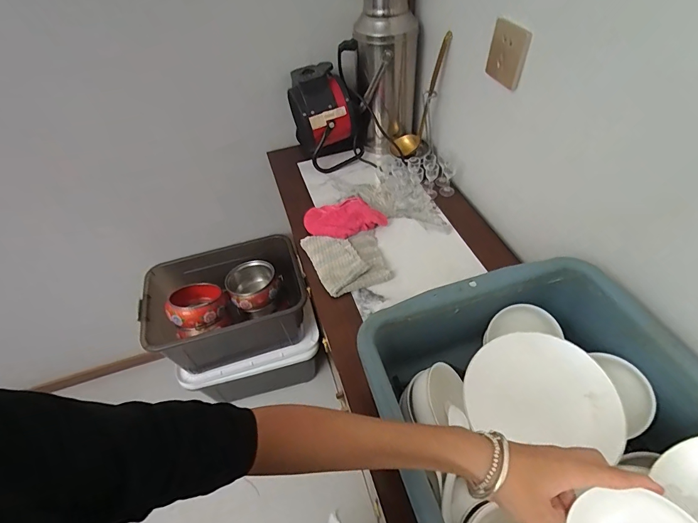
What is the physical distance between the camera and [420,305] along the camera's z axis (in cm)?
54.2

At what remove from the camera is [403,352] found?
60.0 centimetres

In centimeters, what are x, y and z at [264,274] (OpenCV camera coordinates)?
(-31.3, 5.0, 138.6)

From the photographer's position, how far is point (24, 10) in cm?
28.2

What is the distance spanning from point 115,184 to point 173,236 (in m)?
0.26

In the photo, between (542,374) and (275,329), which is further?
(275,329)

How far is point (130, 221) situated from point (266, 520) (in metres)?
1.08

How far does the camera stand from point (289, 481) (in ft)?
4.47

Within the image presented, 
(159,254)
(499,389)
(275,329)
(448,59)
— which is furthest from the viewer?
(275,329)

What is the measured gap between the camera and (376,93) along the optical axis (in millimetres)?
976

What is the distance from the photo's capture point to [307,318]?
1402 millimetres

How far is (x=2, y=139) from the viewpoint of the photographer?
0.67 m

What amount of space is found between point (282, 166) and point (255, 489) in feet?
3.73

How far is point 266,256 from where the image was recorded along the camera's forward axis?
1373mm

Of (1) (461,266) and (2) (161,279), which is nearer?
(1) (461,266)

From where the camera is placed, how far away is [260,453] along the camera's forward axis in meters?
0.35

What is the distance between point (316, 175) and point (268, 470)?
2.613 feet

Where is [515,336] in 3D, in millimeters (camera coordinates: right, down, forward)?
(233, 105, 525)

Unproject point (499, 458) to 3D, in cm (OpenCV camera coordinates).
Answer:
(12.5, 16.5, 31.2)

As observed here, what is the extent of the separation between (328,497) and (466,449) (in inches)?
48.10

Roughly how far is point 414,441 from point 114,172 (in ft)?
2.99

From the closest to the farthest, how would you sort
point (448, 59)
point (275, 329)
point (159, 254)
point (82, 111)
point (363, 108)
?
point (82, 111), point (448, 59), point (363, 108), point (159, 254), point (275, 329)

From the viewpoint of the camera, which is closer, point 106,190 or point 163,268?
point 106,190
